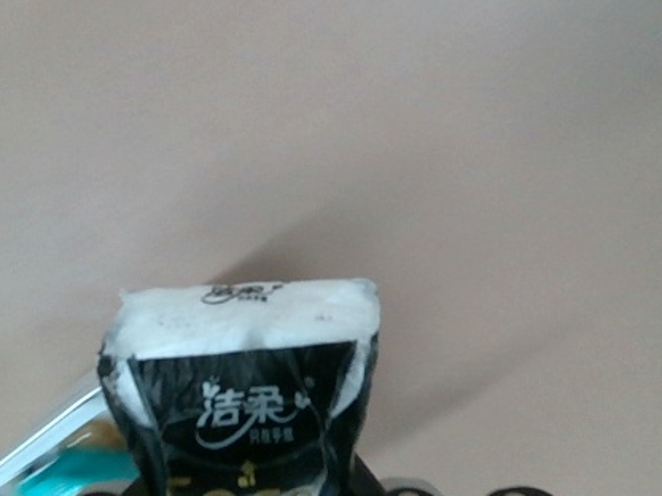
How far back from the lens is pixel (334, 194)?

37.1 cm.

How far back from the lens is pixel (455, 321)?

39.2 cm.

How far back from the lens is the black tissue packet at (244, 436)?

11.2 cm.

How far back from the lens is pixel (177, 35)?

34.8 cm.

